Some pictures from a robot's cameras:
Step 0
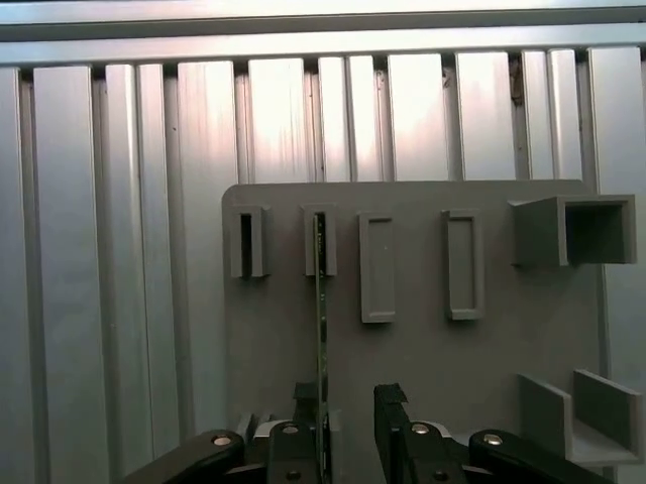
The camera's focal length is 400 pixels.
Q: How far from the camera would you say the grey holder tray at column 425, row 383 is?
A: 0.218 metres
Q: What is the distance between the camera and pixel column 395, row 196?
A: 0.219 metres
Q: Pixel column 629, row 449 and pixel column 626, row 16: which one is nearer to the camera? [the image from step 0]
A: pixel column 629, row 449
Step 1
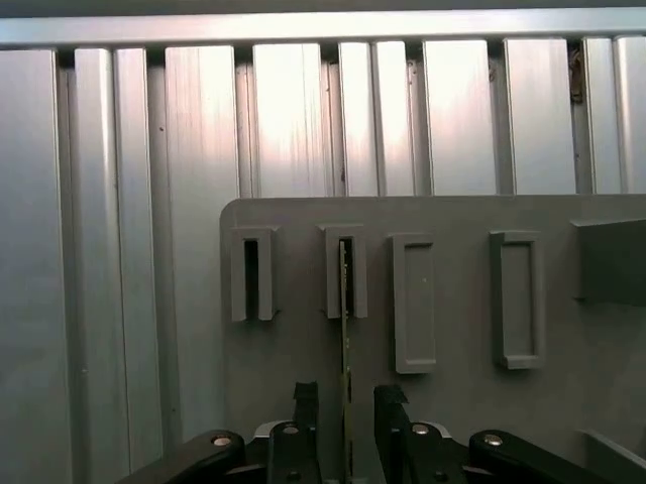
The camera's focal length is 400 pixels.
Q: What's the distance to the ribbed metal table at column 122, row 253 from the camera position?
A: 0.178 metres
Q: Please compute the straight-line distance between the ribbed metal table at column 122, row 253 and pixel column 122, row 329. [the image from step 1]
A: 0.034 metres
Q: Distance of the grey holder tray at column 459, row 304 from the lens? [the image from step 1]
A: 0.177 metres
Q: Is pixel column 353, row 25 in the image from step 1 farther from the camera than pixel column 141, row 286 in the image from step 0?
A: no
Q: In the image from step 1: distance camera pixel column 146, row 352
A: 0.177 metres
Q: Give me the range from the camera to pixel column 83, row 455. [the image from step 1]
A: 0.175 metres
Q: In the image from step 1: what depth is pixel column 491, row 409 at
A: 0.177 metres
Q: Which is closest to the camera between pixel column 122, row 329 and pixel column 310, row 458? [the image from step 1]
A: pixel column 310, row 458
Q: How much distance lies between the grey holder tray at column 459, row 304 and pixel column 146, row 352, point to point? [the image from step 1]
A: 0.141 metres
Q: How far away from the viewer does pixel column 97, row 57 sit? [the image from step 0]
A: 0.222 metres
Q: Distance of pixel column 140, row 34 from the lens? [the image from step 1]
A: 0.180 metres
